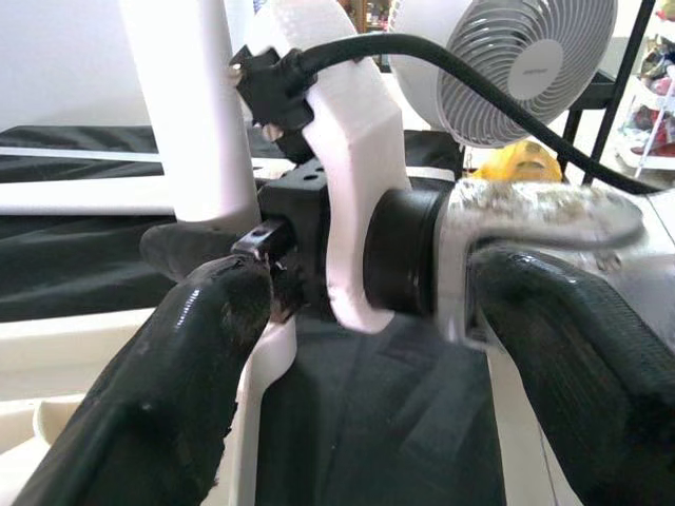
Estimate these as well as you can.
The white fan at pixel column 522, row 62 sits 19.7 inches from the camera.
The vector from the spot at column 208, row 185 to the white fan at pixel column 522, row 62 has a length of 18.0 inches.
Checking the spot at column 546, row 368 against the spot at column 116, row 187, the farther from the camera turns out to be the spot at column 116, row 187.
The spot at column 355, row 42 is at a depth of 4.8 inches.
Along the camera's viewing axis, the spot at column 25, row 409 is 8.1 inches out.
